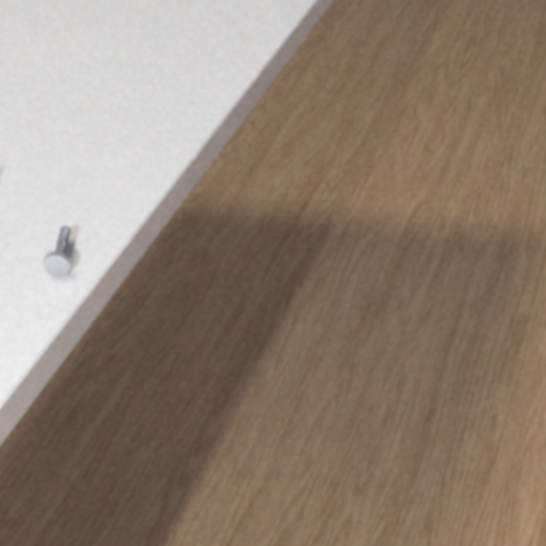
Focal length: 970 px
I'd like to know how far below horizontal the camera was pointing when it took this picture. 36 degrees
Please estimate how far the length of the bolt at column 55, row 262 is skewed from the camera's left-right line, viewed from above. 88 degrees
